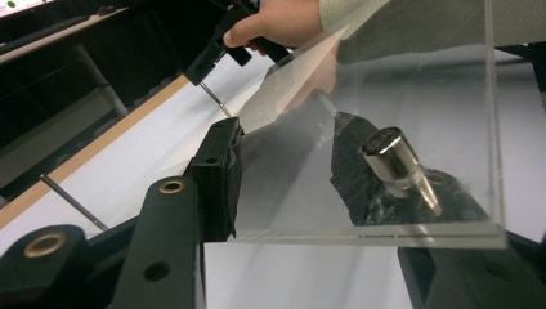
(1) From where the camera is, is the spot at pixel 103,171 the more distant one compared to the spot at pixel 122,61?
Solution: no
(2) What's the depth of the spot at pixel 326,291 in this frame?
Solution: 17.8 cm
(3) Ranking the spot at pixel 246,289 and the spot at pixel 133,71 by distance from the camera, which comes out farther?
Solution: the spot at pixel 133,71
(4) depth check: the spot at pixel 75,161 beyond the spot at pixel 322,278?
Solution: yes
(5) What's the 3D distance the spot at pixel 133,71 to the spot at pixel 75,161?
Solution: 159.3 cm
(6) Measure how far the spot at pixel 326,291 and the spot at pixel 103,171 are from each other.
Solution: 32.4 cm
